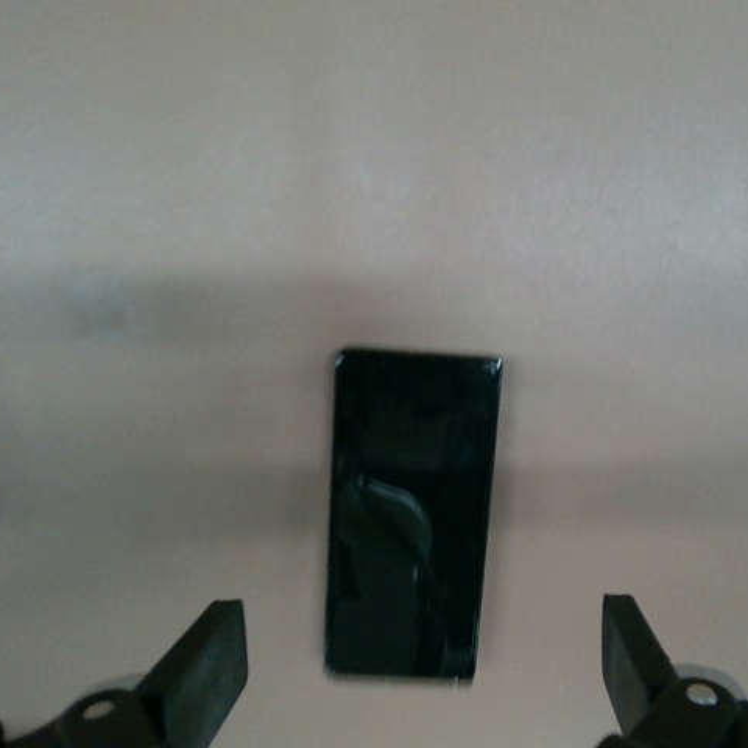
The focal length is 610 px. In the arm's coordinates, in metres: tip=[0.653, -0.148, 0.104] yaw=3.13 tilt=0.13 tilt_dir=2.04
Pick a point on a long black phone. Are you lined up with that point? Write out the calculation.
Long black phone: at (412, 513)
Going straight down, the gripper lands at: (426, 472)
Gap right in the image ≈ -0.007 m
Gap up in the image ≈ -0.019 m
Image right, in the arm's axes = (cos(yaw), sin(yaw)) = (cos(3.13), sin(3.13)) = (-1.000, 0.012)
Image up, in the arm's axes = (-sin(yaw), cos(yaw)) = (-0.012, -1.000)
Move = gap right * image right + gap up * image up = -0.007 * (-1.000, 0.012) + (-0.019) * (-0.012, -1.000) = (0.007, 0.019) m
Goal = tip + move = (0.653, -0.148) + (0.007, 0.019) = (0.660, -0.129) m
Distance to move = sqrt(0.007^2 + 0.019^2) = 0.02025 m
Lined up (within 0.02 m)? 0.02025 >= 0.02, so no
